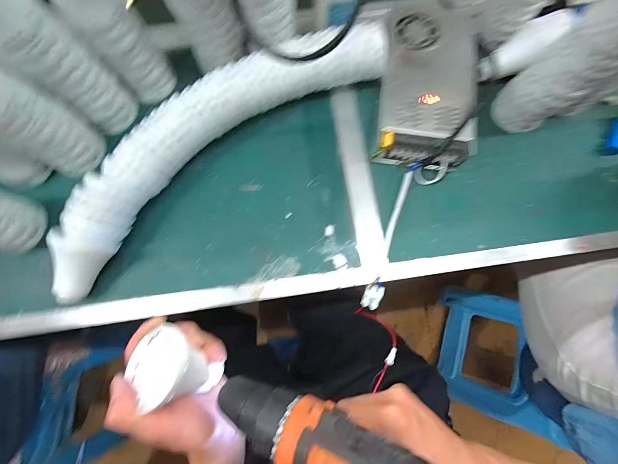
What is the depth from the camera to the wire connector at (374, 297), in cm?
35.5
